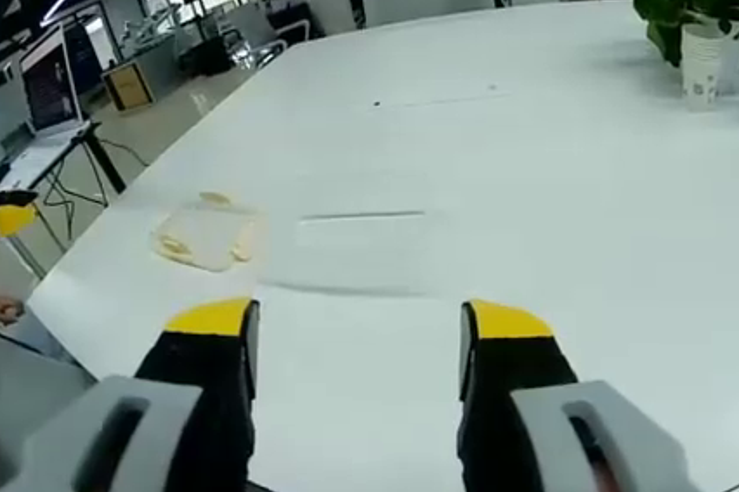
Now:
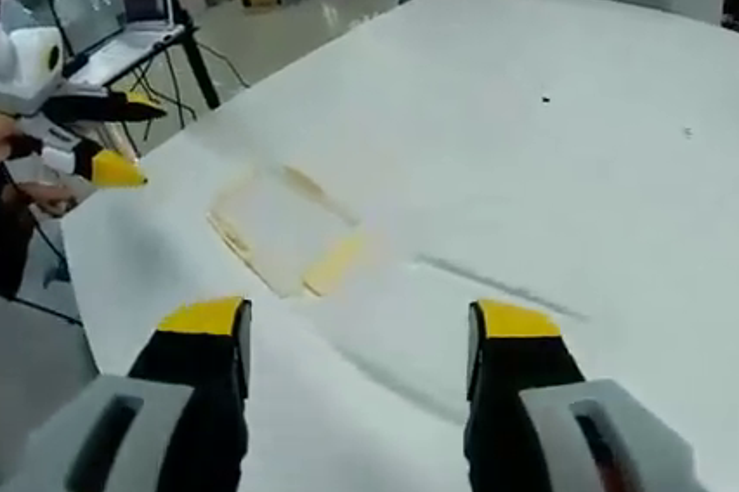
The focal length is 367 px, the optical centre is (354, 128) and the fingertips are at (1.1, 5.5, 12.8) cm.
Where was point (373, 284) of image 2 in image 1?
[283, 241]
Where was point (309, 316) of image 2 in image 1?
[245, 274]
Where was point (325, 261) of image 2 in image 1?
[245, 241]
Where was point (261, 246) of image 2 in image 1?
[197, 248]
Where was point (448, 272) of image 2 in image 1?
[331, 219]
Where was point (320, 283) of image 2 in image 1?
[245, 253]
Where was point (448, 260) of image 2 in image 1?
[330, 212]
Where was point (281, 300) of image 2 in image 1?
[221, 274]
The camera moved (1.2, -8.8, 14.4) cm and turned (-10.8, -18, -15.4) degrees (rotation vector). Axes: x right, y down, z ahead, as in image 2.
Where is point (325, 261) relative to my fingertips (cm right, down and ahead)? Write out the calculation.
Match in image 1: (245, 241)
Lens distortion: small
With the camera's turn undone = (245, 241) rotated by (10.8, 18, 15.4) degrees = (349, 150)
Shift in y = 150 - 261 = -111 px
Pixels from centre = 150 - 128 = 22 px
Depth = (focal length × move down - pixels from centre × move ahead) / shift = (367 × (-8.8) - 22 × 14.4) / (-111) = (-3229.6 - 316.8) / (-111) = -3546.4 / (-111) = 31.9 cm
Right of the camera ≈ -2.7 cm
Down from the camera ≈ 12.3 cm
Offset = (right, down, depth) - fingertips = (-2.7, 12.3, 31.9) - (1.1, 5.5, 12.8) = (-3.8, 6.8, 19.1) cm
Between the fingers? no
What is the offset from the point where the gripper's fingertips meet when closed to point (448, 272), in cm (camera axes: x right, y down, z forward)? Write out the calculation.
Match in image 1: (331, 219)
Lens distortion: too large to triangulate
Depth by eye ≈ 28.0 cm
Right of the camera ≈ 7.8 cm
Down from the camera ≈ 12.0 cm
Offset = (right, down, depth) - fingertips = (7.8, 12.0, 28.0) - (1.1, 5.5, 12.8) = (6.7, 6.5, 15.2) cm
Between the fingers? no
